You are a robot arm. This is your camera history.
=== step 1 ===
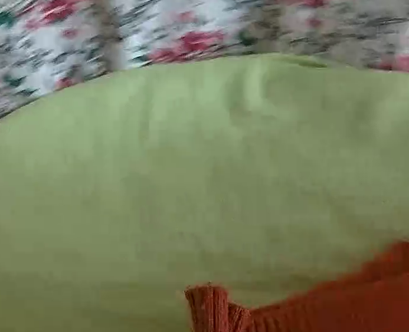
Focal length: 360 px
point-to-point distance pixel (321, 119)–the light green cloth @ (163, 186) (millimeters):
123
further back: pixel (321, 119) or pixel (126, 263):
pixel (321, 119)
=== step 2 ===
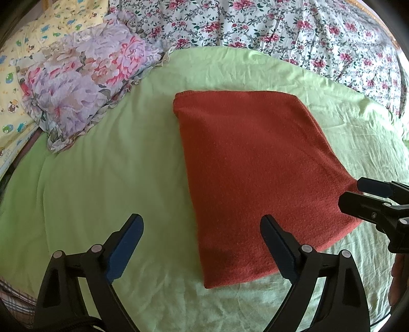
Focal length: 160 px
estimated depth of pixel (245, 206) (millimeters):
164
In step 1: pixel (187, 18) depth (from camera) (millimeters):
253
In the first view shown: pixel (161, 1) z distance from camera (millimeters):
241
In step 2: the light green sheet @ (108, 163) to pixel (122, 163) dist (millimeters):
31
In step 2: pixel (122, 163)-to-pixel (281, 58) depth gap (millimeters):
122
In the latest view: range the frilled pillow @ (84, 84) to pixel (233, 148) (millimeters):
349
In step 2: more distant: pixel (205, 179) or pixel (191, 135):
pixel (191, 135)
